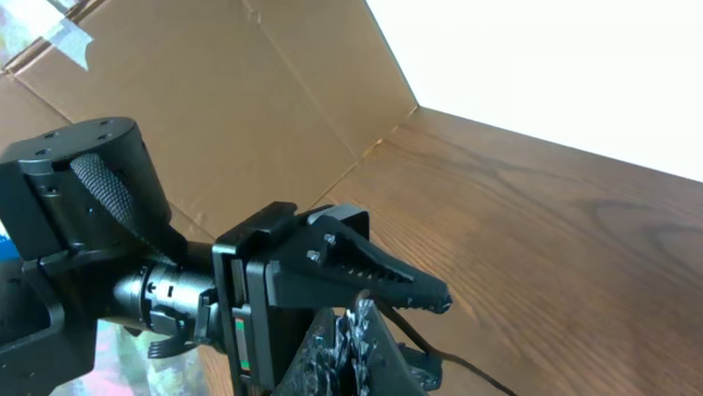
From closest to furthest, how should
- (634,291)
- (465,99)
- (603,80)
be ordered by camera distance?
(634,291) < (603,80) < (465,99)

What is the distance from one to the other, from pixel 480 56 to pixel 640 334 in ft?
1.637

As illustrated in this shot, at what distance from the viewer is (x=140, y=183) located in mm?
188

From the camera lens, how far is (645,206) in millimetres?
568

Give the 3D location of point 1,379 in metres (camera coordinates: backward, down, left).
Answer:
(-0.174, 0.085, 0.164)

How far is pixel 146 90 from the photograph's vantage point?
2.291 feet

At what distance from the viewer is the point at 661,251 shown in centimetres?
52.0

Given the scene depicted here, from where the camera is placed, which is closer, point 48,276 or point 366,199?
point 48,276

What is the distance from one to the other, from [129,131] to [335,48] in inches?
28.88

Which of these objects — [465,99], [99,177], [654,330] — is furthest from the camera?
[465,99]

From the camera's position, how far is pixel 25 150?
17.9 cm

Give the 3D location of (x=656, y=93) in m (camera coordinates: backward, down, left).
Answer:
(-0.508, -0.133, -0.391)

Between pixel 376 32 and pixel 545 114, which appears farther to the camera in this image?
pixel 376 32

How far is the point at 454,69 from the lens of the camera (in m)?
0.801

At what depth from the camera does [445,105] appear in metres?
0.938

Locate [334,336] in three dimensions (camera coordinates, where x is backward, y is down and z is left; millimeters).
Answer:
(-81, 29, 4)

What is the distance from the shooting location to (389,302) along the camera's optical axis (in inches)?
6.64

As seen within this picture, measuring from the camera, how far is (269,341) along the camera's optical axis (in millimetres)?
169

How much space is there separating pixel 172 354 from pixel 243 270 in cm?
7.4

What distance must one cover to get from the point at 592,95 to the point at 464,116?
1.100 feet

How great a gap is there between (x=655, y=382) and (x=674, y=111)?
1.086 ft

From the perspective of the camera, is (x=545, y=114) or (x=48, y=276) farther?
(x=545, y=114)

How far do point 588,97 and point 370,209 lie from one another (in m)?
0.451
